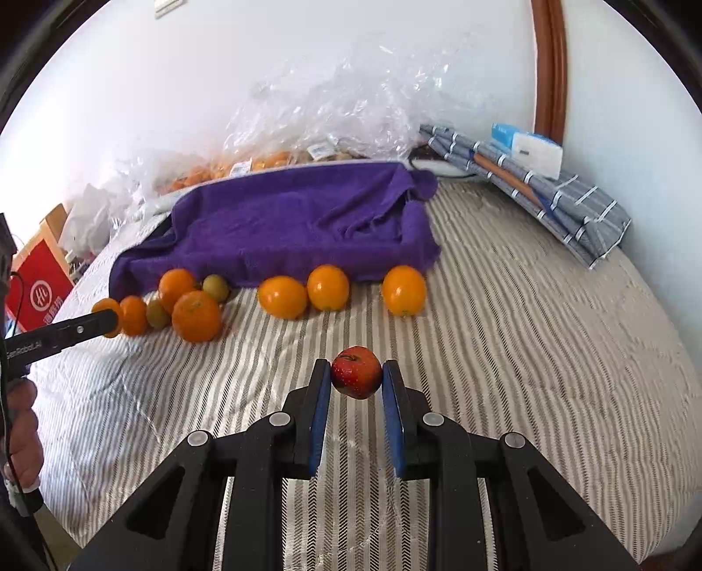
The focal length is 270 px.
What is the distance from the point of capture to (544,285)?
0.20 metres

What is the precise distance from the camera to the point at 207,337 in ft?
0.59

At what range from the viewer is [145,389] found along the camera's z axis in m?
0.16

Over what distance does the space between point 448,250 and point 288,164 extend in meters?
0.32

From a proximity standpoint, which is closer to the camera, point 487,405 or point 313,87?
point 487,405

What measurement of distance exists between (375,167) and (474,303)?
231mm

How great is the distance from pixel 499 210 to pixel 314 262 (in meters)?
0.25

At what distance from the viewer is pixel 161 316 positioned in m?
0.20

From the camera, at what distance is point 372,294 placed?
0.21 meters

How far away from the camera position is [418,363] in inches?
6.44

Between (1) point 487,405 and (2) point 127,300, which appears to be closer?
(1) point 487,405

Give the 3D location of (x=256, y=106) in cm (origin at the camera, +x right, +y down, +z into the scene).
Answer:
(-19.5, -37.8, 40.6)

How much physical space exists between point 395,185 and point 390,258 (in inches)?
5.21

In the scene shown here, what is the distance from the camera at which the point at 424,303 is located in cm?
19.8

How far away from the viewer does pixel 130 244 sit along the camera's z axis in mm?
349

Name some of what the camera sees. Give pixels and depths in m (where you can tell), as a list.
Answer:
- towel [298,219]: 0.294 m
- bedspread [526,351]: 0.159 m
- red box [39,286]
- folded striped cloth [548,197]: 0.227 m
- small red fruit [356,378]: 0.105 m

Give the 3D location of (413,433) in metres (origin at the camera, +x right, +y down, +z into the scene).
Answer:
(0.017, 0.041, 0.074)

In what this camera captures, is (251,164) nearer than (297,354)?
No
